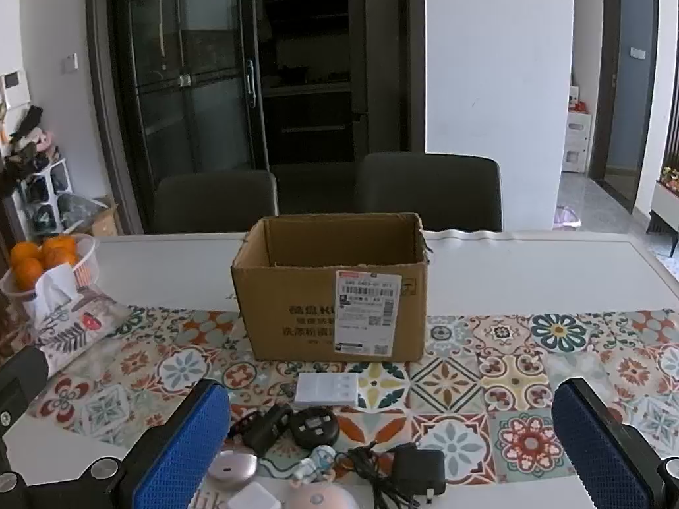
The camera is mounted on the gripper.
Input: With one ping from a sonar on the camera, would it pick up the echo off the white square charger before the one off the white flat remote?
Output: Yes.
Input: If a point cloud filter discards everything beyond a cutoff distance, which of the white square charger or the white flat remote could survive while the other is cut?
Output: The white square charger.
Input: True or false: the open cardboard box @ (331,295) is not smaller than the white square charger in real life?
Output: True.
